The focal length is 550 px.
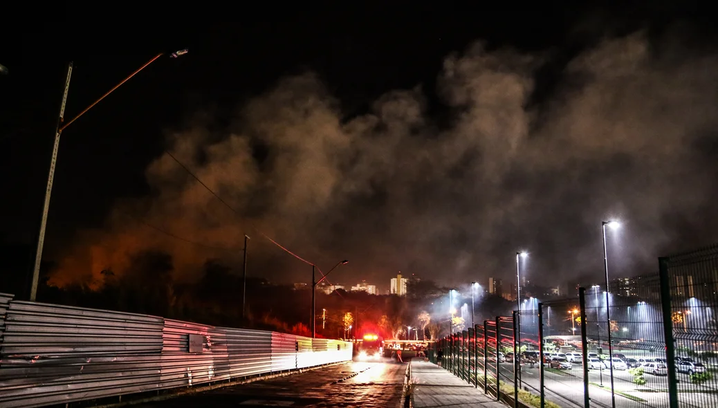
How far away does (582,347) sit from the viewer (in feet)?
32.3

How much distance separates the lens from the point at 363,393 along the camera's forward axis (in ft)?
60.0

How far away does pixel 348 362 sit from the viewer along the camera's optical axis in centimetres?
5644

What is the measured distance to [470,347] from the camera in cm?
2425

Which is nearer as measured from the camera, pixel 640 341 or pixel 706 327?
pixel 706 327

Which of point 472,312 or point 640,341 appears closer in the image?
point 640,341

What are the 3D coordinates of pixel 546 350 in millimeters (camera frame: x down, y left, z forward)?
(3306, -4208, 12367)

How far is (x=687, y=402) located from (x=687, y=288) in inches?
49.2

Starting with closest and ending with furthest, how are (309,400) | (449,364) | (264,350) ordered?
(309,400)
(264,350)
(449,364)

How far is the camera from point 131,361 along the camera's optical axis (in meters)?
14.0

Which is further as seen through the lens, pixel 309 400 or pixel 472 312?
pixel 472 312

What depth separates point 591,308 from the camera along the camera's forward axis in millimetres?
9172

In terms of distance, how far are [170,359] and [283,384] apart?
683 cm

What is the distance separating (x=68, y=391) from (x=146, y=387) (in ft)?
11.2

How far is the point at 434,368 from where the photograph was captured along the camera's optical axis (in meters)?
40.8

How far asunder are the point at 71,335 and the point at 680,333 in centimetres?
1133

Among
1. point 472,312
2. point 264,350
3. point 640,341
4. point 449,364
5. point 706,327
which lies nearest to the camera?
point 706,327

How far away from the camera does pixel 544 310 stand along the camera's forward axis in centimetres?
1168

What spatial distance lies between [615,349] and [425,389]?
1239 centimetres

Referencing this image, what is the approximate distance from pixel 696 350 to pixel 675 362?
21.6 inches

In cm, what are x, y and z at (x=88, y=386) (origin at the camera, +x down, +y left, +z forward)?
(403, 596, 1211)

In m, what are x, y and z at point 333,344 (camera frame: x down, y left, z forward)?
(12.26, 2.27, 48.12)

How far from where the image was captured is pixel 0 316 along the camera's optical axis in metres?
9.84
